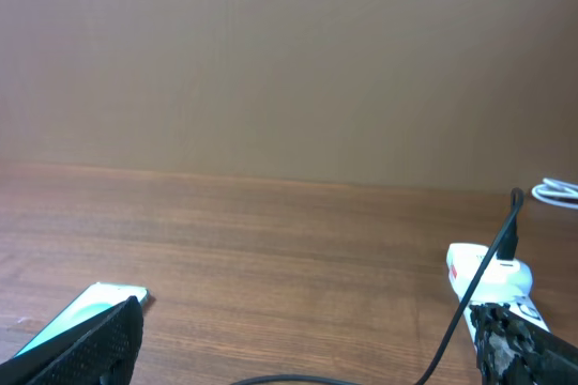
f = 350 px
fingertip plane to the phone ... 0.20 metres.
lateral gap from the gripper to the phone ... 0.21 metres to the left.
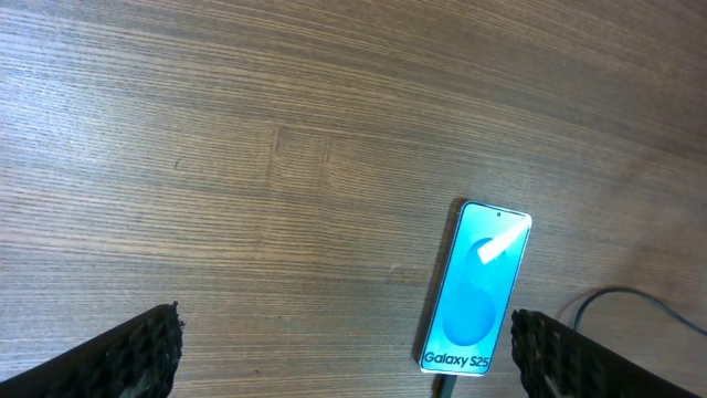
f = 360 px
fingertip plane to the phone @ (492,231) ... 0.18 metres.
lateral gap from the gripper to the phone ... 0.11 metres to the right.
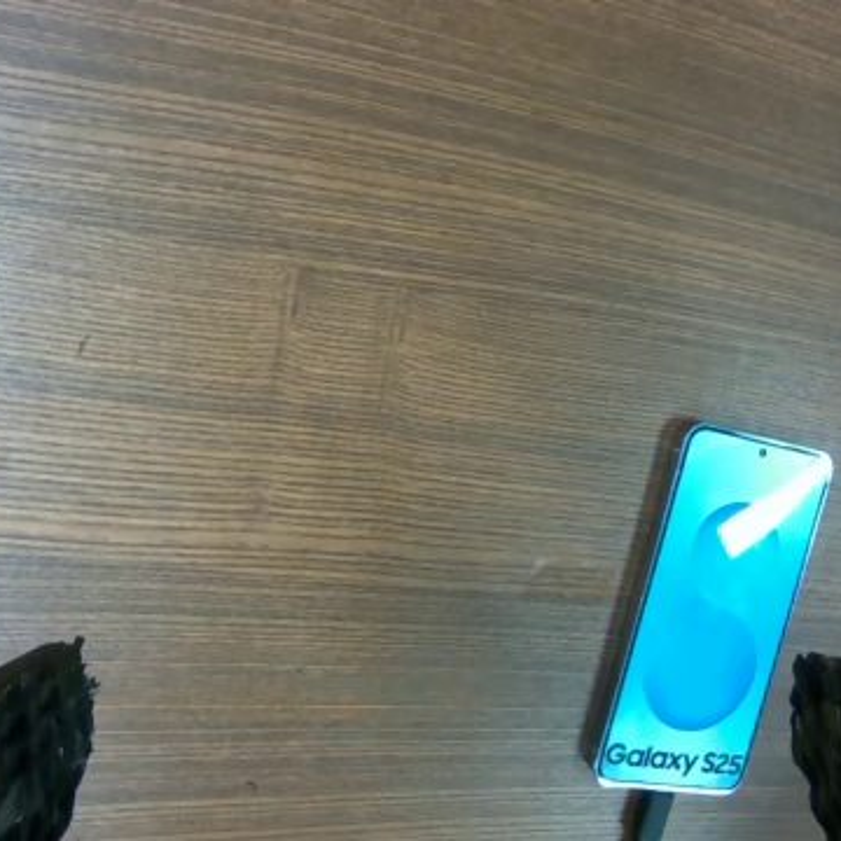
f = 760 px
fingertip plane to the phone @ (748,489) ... 0.18 metres.
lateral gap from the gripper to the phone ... 0.11 metres to the right.
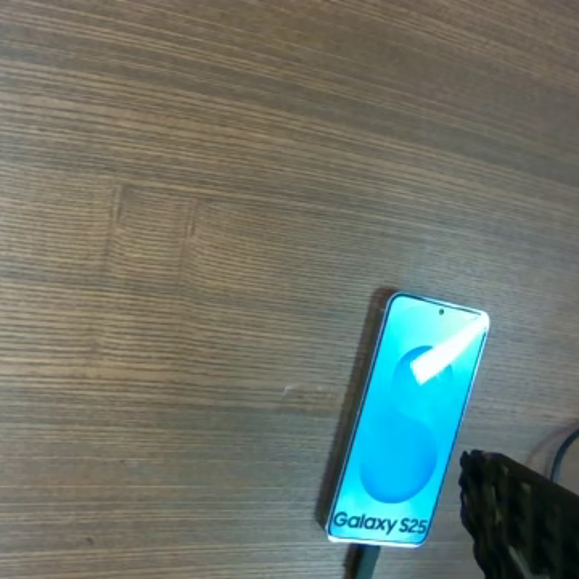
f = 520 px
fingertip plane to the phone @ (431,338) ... 0.18 metres.
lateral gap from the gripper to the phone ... 0.11 metres to the right.
